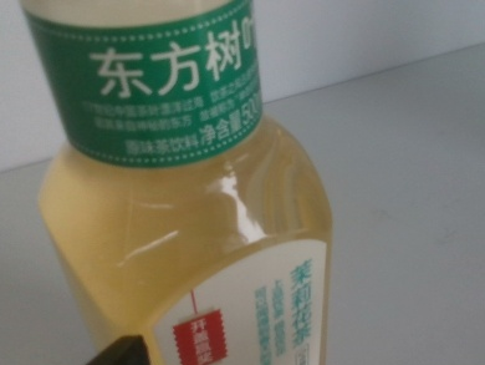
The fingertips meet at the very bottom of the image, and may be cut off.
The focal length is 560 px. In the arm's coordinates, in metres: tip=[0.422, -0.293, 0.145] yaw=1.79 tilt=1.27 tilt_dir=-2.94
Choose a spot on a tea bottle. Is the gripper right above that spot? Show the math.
Tea bottle: pixel (190, 249)
Spot straight below the gripper: below the image
Offset right in the image: about -0.032 m
Offset up in the image: about 0.026 m
Image right, in the arm's axes = (cos(yaw), sin(yaw)) = (cos(1.79), sin(1.79)) = (-0.217, 0.976)
Image up, in the arm's axes = (-sin(yaw), cos(yaw)) = (-0.976, -0.217)
Move = offset right * image right + offset up * image up = -0.032 * (-0.217, 0.976) + 0.026 * (-0.976, -0.217) = (-0.018, -0.037) m
Goal = tip + move = (0.422, -0.293) + (-0.018, -0.037) = (0.404, -0.330) m
Distance to move = sqrt((-0.018)^2 + (-0.037)^2) = 0.041 m
Lined up (within 0.02 m)? 0.041 >= 0.02, so no
